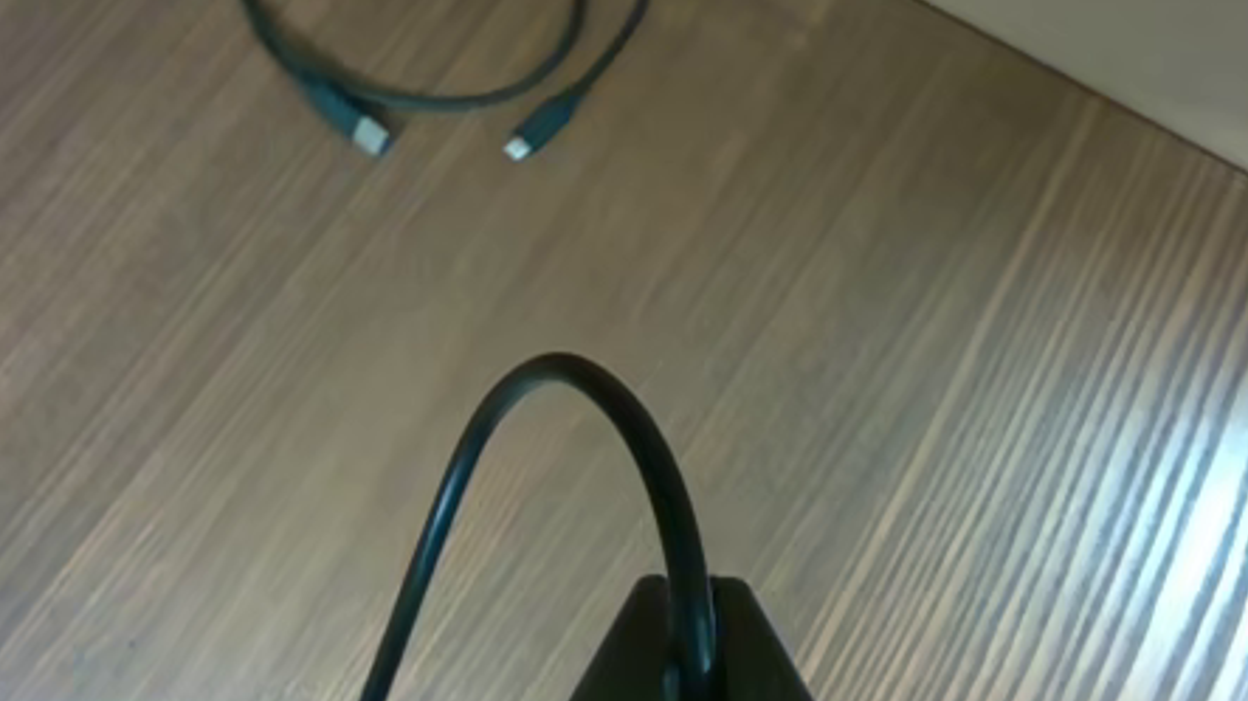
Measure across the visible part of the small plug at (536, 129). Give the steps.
Physical size ≈ 3.8 cm
Edges: (509, 157), (573, 93)
Apparent size = √((573 - 509)² + (157 - 93)²) = 91 px
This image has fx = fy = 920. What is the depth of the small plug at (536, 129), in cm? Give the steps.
Depth = focal length × physical size / apparent size = 920 × 3.8 / 91 = 38.4 cm
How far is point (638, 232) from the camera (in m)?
0.377
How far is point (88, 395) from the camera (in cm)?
35.8
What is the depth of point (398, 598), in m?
0.342
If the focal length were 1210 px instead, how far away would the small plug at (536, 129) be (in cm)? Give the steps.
Depth = focal length × physical size / apparent size = 1210 × 3.8 / 91 = 50.5 cm
